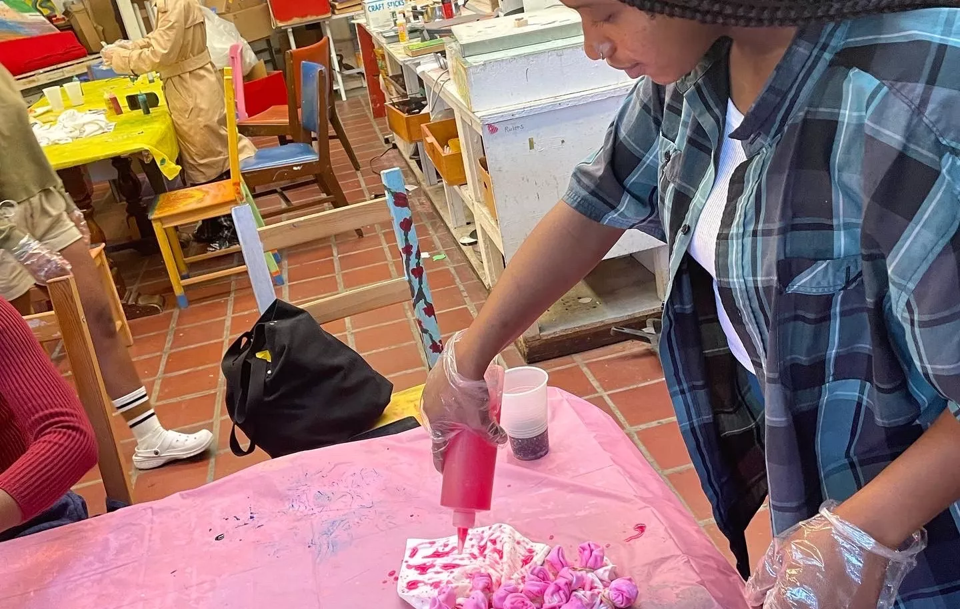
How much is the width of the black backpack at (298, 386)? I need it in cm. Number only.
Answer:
29.7
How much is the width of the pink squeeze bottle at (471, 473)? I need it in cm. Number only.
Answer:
6.2
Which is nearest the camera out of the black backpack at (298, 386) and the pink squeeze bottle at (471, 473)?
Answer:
pink squeeze bottle
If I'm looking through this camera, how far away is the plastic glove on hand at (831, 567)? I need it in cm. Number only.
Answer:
114.8
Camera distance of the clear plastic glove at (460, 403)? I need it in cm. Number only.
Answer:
146.8
